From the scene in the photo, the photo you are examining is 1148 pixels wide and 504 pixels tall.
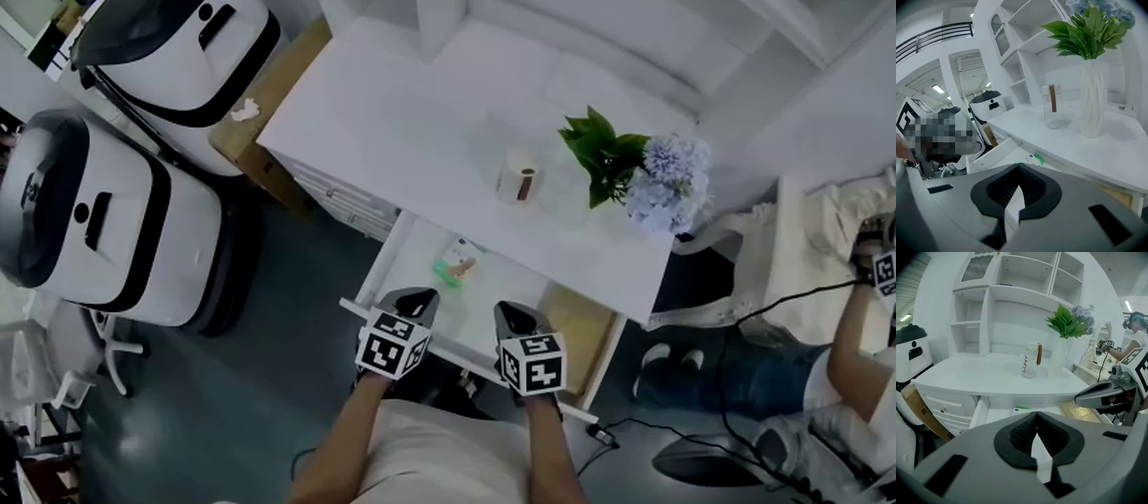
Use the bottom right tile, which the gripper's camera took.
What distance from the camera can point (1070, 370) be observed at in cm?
95.4

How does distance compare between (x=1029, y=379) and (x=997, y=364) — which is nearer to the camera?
(x=1029, y=379)

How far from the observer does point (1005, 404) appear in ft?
1.159

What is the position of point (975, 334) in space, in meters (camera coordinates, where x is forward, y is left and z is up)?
(0.629, 0.475, 0.415)

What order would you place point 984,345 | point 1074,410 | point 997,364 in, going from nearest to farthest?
point 1074,410, point 997,364, point 984,345

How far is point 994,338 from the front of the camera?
0.678 m

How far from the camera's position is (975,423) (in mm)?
193

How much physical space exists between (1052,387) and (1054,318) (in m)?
0.301

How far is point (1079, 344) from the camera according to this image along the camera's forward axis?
0.780 meters

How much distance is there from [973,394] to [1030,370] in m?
0.237

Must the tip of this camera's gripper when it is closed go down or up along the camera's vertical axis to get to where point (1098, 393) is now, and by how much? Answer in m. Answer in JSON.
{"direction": "up", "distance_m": 0.019}

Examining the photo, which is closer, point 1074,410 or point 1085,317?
point 1085,317

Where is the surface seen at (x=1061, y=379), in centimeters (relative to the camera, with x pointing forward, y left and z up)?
(38.6, -22.2, -0.8)

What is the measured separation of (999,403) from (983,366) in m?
0.223

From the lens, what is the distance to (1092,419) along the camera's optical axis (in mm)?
227

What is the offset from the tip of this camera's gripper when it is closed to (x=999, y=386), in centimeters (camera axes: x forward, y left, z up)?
(16.2, 10.6, 2.1)

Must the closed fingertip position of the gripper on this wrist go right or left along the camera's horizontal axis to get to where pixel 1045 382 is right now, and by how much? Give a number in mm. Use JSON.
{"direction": "right", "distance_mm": 82}

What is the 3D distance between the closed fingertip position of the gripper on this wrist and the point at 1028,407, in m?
0.259

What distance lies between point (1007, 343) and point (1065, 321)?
592mm

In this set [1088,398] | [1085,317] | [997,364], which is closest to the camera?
[1088,398]

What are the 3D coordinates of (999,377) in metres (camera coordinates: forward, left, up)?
(0.327, 0.099, 0.003)

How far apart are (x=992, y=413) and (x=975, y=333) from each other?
2.429 feet

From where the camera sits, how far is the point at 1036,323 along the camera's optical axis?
2.093 feet

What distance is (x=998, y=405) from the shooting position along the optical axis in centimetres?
34.4

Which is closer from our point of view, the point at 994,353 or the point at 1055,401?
the point at 1055,401

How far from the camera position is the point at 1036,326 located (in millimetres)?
653
